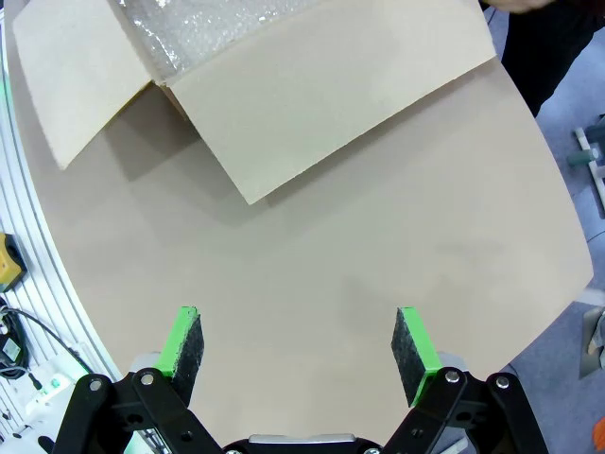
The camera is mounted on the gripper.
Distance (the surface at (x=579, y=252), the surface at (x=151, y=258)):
19.5 inches
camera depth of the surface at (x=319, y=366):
13.3 inches
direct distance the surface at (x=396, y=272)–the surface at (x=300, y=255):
3.9 inches
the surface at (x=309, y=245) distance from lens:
13.7 inches
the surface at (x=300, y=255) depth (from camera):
13.8 inches
